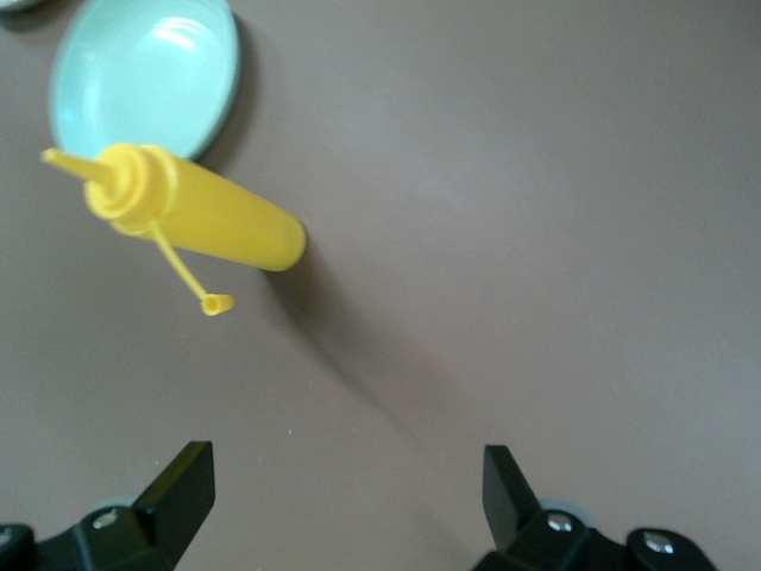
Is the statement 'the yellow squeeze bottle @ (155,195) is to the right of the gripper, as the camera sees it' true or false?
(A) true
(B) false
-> B
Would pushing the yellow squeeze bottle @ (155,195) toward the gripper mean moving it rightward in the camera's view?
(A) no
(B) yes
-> B
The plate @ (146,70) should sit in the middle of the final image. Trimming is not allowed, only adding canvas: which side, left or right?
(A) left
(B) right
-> A
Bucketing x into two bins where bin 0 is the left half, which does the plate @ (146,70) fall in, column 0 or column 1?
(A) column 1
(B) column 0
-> B
